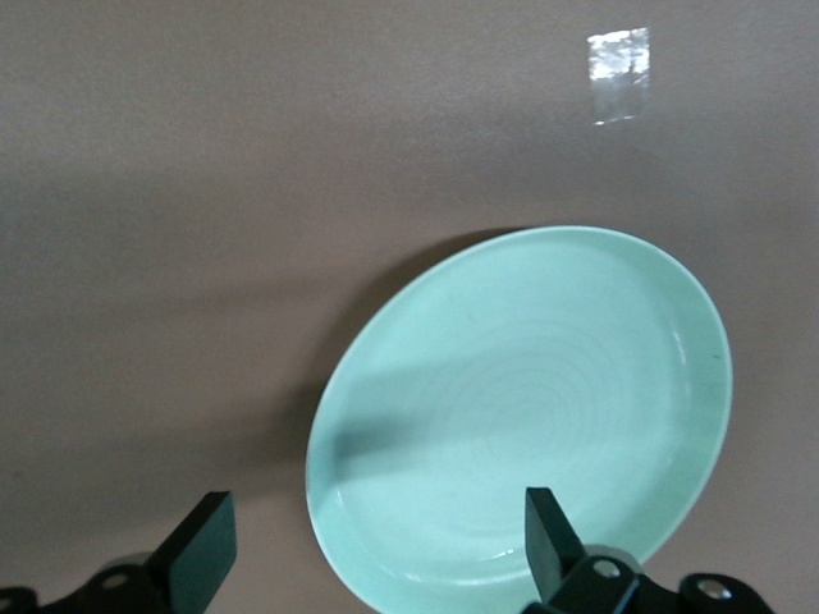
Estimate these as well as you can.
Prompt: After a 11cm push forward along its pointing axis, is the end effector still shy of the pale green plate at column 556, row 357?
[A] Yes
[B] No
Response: [B] No

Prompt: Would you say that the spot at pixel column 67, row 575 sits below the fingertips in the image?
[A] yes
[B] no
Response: [A] yes

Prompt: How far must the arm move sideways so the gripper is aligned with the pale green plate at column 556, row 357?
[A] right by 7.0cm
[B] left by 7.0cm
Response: [A] right by 7.0cm

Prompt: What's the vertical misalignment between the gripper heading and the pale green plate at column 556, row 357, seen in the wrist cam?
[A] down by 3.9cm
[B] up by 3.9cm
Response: [B] up by 3.9cm

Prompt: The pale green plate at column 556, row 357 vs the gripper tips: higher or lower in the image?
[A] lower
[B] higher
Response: [B] higher

